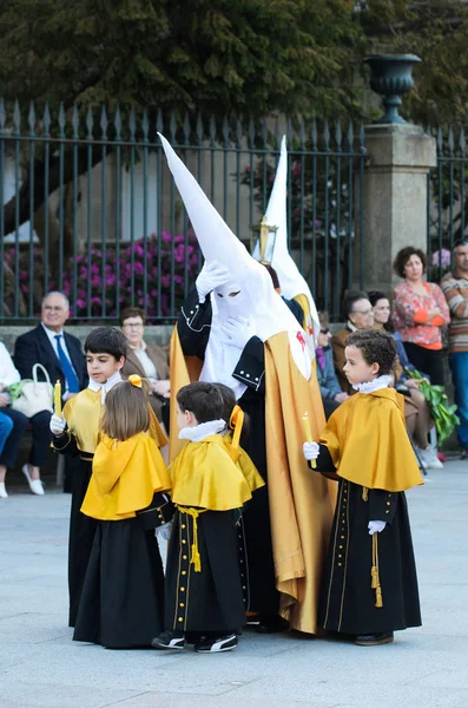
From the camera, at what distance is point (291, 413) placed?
639 centimetres

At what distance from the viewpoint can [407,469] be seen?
6172mm

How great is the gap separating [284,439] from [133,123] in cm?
578

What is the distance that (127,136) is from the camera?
14398 mm

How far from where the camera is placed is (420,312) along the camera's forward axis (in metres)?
12.5

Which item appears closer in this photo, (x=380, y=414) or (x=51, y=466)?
(x=380, y=414)

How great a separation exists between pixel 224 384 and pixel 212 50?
8.28 m

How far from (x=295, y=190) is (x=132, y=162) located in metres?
2.26

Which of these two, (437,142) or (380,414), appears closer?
(380,414)

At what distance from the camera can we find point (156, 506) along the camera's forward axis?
610 cm

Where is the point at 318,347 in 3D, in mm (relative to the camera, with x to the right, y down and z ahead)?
(660, -50, 11742)

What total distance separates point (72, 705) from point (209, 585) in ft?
3.19

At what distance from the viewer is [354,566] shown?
616 cm

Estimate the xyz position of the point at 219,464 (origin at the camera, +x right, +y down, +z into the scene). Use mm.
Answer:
(-56, 438, 6008)

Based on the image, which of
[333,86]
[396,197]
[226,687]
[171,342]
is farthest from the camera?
[333,86]

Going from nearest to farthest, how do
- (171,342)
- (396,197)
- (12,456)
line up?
(171,342)
(12,456)
(396,197)

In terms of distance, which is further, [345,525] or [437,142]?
[437,142]

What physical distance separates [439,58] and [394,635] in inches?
453

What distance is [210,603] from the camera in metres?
5.96

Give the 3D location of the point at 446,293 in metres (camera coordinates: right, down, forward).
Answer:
(1.85, -0.53, 13.18)

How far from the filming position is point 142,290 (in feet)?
42.2

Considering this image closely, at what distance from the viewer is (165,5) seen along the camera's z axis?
13.9 meters

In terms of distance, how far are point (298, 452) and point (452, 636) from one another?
39.2 inches
